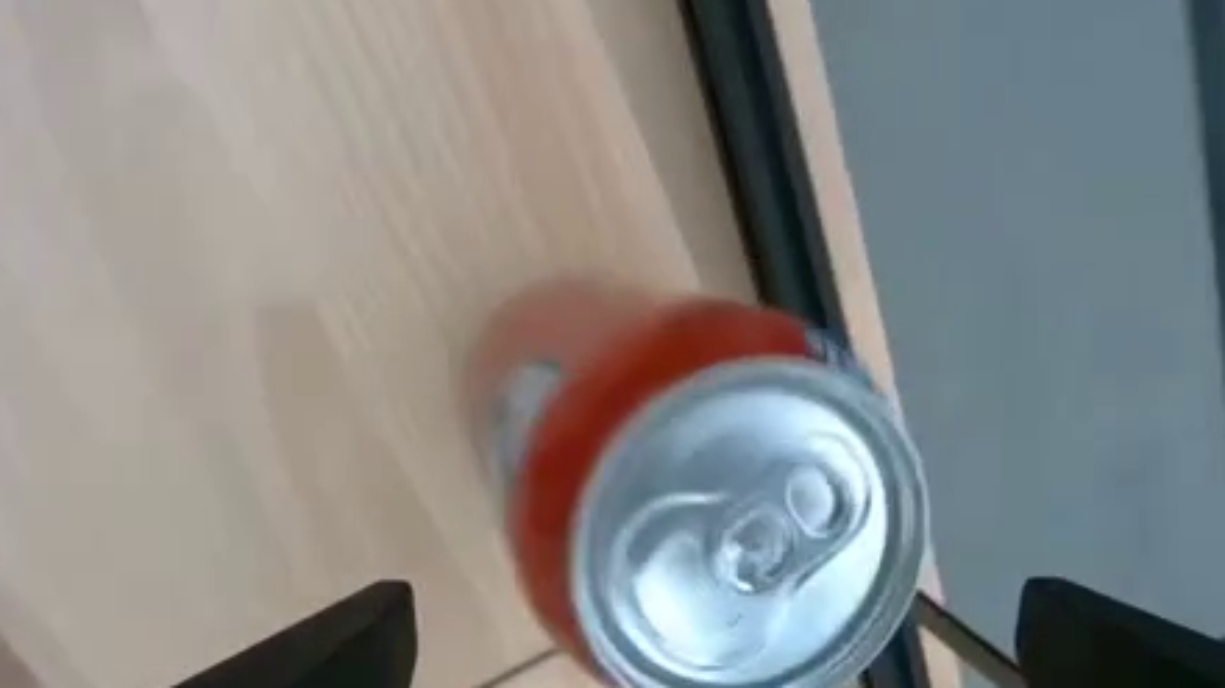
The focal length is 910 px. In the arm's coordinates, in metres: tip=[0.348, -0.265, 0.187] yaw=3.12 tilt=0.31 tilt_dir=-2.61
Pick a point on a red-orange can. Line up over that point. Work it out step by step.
Red-orange can: pixel (694, 447)
Going straight down, the gripper lands at: (679, 558)
Error right in the picture ≈ 0.002 m
Error up in the picture ≈ 0.017 m
Picture right, in the arm's axes = (cos(yaw), sin(yaw)) = (cos(3.12), sin(3.12)) = (-1.000, 0.022)
Picture up, in the arm's axes = (-sin(yaw), cos(yaw)) = (-0.022, -1.000)
Move = error right · picture right + error up · picture up = 0.002 · (-1.000, 0.022) + 0.017 · (-0.022, -1.000) = (-0.002, -0.017) m
Goal = tip + move = (0.348, -0.265) + (-0.002, -0.017) = (0.346, -0.282) m
Length of the move = √((-0.002)² + (-0.017)²) = 0.017 m
Lined up to begin with (within 0.02 m)? 0.017 < 0.02, so yes
